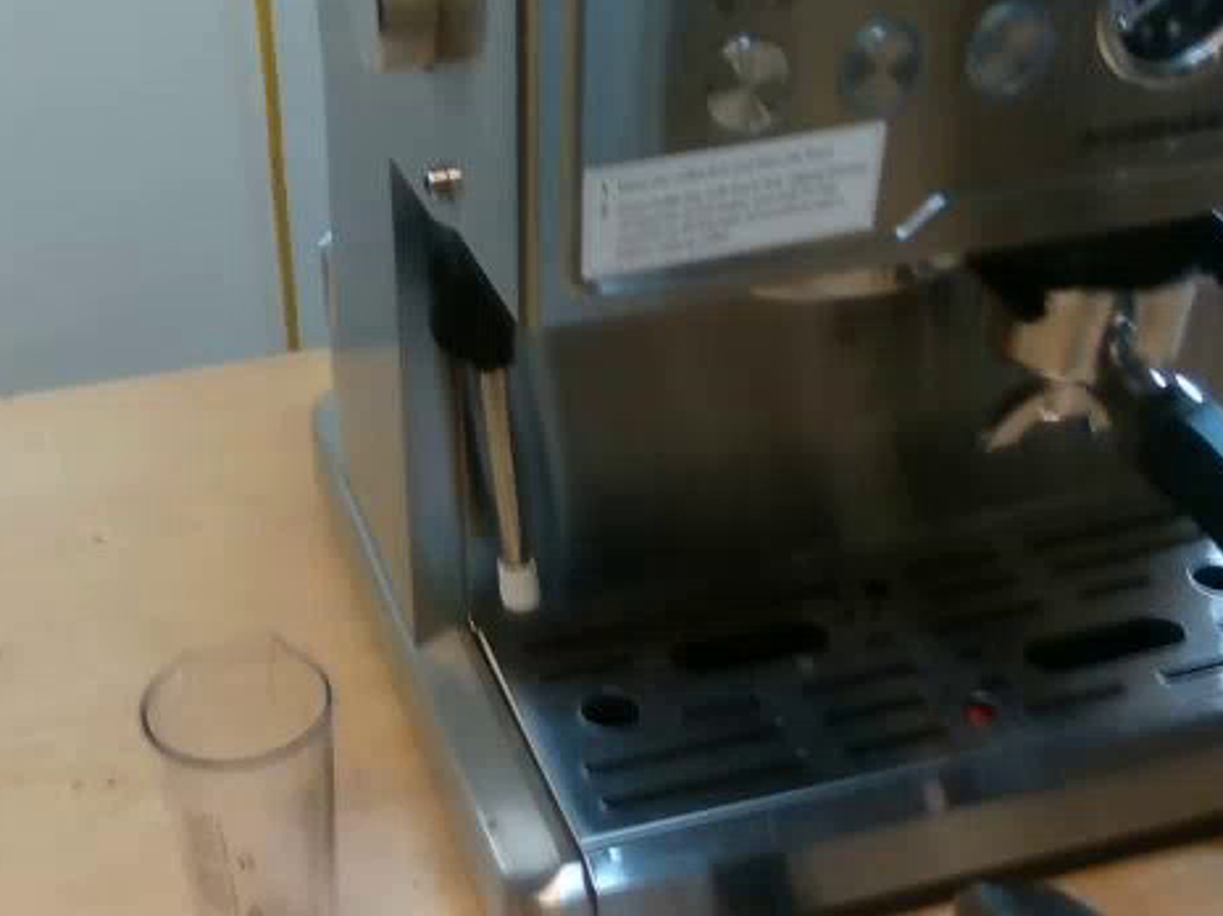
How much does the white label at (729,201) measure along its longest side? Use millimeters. 67 mm
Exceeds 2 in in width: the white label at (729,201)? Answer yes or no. no
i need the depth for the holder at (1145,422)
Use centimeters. 44.4 cm
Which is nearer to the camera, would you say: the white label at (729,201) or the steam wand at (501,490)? the white label
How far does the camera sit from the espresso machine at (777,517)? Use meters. 0.551 m
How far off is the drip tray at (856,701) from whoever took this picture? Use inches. 19.9 in
